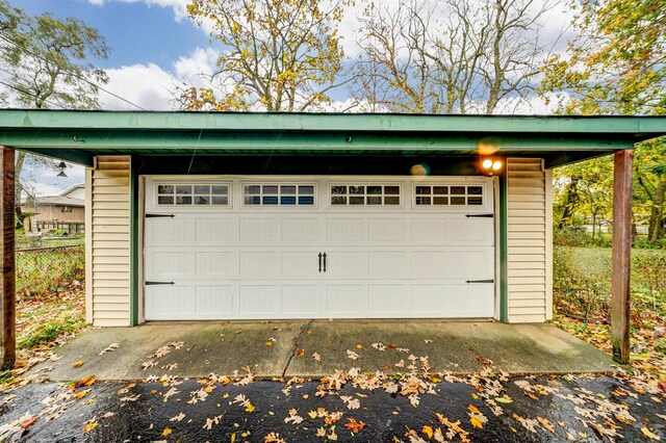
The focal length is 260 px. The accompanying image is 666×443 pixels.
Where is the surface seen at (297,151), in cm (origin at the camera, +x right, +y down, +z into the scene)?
(-46, -90, 329)

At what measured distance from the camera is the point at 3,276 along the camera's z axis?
8.48 feet

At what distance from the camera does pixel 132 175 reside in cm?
358

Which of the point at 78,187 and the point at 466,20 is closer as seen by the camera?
the point at 466,20

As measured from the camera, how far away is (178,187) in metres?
3.75

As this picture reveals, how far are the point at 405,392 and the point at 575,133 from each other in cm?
315

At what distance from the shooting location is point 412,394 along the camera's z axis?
2.32 m

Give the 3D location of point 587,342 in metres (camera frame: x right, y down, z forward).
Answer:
(3.16, 1.51, 3.19)

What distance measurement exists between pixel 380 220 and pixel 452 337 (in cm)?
179

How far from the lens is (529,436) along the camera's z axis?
74.7 inches

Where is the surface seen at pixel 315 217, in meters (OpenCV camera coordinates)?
(-0.25, -0.05, 3.79)

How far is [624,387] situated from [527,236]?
189cm

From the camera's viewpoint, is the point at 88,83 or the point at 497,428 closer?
the point at 497,428

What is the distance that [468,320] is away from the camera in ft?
12.4

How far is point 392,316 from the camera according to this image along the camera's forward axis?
3.80 metres

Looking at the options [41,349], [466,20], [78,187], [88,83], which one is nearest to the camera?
[41,349]

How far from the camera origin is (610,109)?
6129 mm

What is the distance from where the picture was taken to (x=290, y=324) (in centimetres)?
366

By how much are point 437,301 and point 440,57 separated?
26.9ft

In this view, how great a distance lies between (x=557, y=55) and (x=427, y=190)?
680 cm

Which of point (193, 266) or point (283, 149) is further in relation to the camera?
point (193, 266)

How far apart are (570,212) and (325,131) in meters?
10.3

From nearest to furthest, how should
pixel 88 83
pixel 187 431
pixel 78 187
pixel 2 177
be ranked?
pixel 187 431 < pixel 2 177 < pixel 88 83 < pixel 78 187
